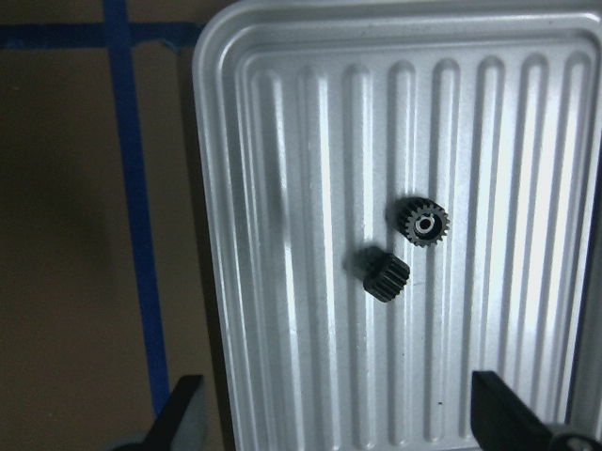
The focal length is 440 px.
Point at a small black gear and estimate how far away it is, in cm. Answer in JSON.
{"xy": [420, 220], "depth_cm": 20.7}
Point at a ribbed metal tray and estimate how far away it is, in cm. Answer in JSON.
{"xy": [341, 108], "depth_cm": 19.7}
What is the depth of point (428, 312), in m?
0.228
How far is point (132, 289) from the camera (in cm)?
21.7
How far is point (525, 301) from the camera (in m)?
0.229
